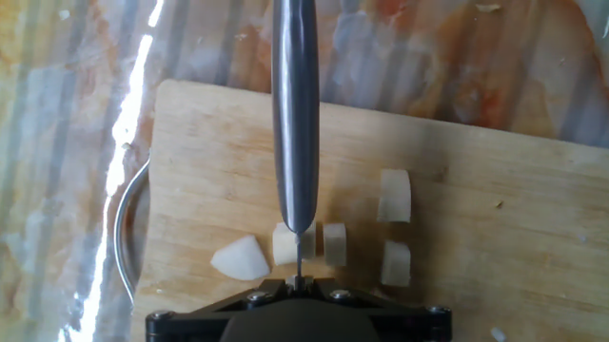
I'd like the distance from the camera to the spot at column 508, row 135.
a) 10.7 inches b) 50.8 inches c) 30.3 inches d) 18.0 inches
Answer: a
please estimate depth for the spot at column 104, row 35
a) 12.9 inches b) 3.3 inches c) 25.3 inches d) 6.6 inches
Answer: a
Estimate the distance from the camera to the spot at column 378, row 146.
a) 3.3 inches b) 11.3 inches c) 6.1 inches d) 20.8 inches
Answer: b
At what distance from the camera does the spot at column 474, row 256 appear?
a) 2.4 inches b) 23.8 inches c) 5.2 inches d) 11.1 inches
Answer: d
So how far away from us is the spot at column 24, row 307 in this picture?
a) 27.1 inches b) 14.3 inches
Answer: b
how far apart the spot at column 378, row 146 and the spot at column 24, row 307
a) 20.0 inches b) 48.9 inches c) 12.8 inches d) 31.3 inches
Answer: c
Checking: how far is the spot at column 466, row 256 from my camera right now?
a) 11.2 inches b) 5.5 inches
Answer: a
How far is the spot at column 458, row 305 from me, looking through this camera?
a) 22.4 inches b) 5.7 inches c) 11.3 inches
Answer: c
